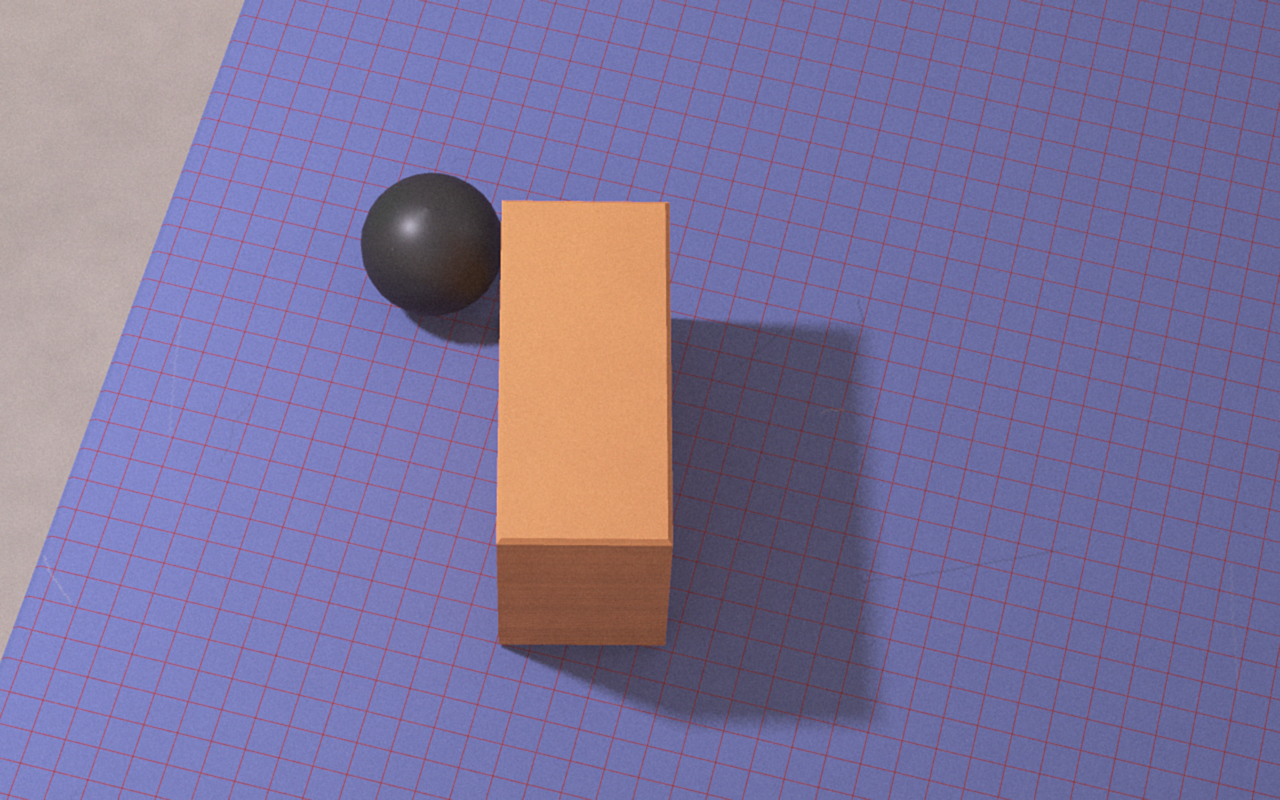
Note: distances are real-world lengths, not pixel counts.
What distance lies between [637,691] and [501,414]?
0.320ft

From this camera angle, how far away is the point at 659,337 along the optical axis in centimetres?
102.0

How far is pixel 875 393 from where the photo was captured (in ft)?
3.587

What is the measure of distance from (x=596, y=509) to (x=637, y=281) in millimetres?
75

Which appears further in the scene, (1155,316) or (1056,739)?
(1155,316)

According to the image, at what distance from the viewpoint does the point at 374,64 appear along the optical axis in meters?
1.146

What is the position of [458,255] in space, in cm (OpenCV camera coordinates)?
(-5.5, -4.4, 106.9)

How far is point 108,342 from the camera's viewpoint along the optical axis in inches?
72.03

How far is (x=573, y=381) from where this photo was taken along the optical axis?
1.013 meters

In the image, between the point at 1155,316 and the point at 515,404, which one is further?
the point at 1155,316

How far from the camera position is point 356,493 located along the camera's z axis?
1.072 metres

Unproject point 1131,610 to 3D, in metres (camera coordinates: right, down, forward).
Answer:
(0.147, 0.063, 1.061)

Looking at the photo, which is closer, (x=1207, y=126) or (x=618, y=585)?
(x=618, y=585)

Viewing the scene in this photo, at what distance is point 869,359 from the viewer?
109.9 cm

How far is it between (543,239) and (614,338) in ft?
0.128

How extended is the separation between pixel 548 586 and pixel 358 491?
0.287ft

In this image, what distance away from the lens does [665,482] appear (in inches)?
39.29
